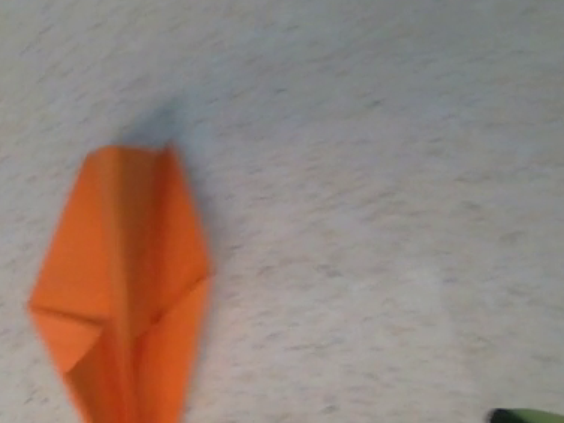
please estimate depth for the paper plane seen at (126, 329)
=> Around 0.275 m.
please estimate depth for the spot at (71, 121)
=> Around 0.355 m.
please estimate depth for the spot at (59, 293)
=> Around 0.309 m.
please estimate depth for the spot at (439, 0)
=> Around 0.387 m.
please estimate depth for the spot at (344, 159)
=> Around 0.346 m.
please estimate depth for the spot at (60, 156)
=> Around 0.346 m.
